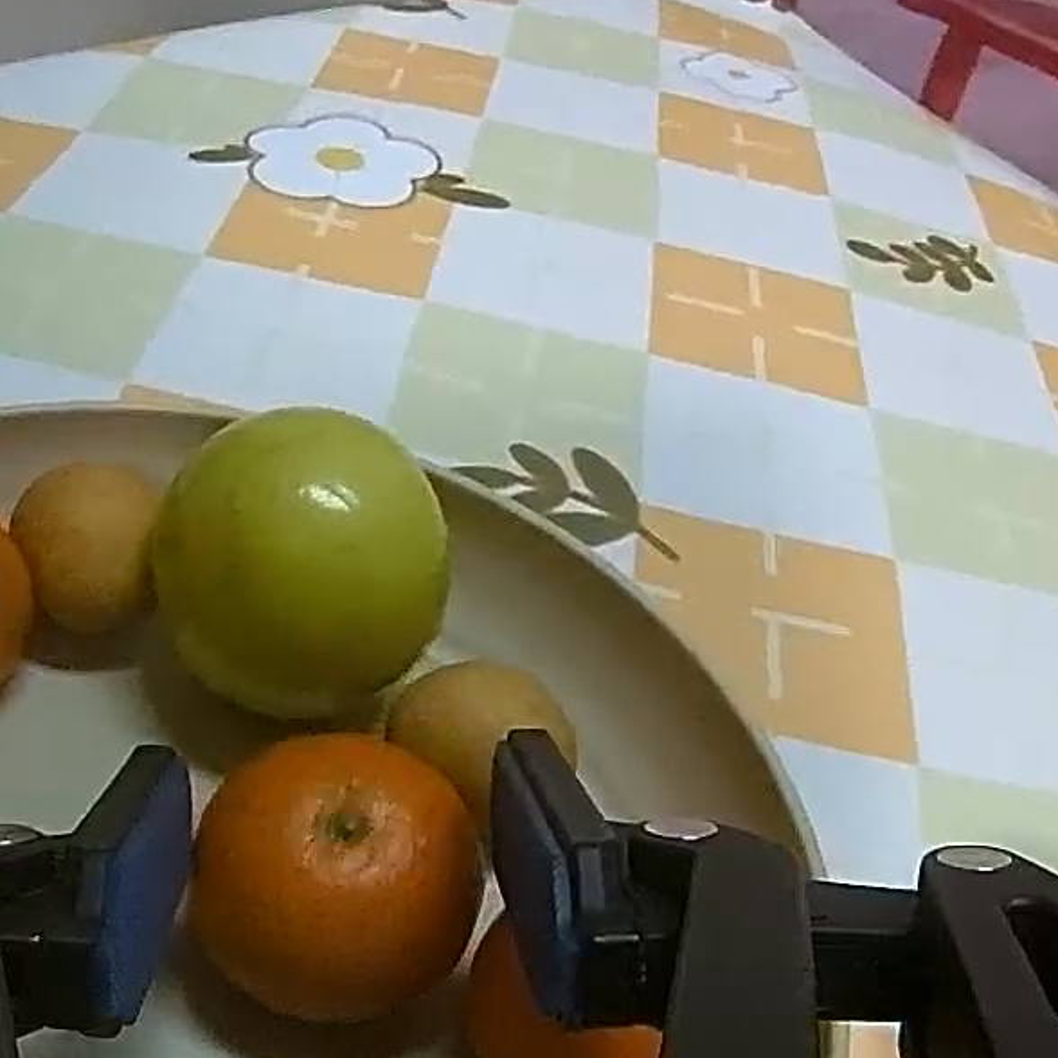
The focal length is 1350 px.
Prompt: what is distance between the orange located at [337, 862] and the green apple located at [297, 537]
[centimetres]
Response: 5

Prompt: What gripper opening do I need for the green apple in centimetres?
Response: 4

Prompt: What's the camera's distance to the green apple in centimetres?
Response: 19

